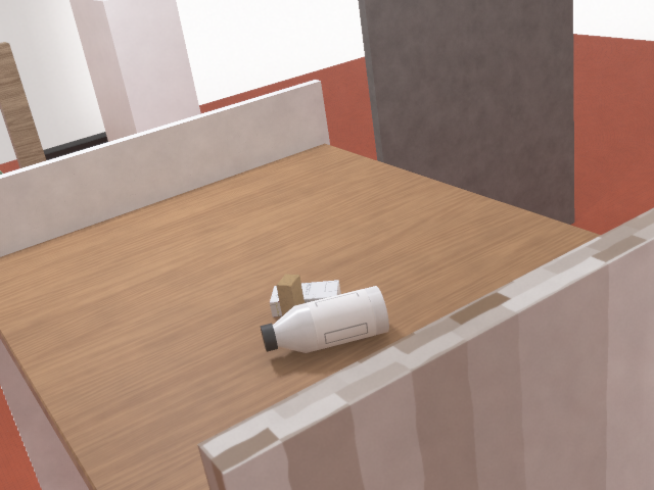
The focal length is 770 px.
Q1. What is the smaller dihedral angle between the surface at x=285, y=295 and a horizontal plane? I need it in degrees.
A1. 90 deg.

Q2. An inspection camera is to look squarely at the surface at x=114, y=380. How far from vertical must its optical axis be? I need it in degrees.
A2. 0 deg.

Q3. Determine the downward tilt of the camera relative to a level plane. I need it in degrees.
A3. 25 deg.

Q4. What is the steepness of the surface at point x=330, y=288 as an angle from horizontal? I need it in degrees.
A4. 0 deg.

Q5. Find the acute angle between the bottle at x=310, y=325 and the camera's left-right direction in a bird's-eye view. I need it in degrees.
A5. 14 deg.

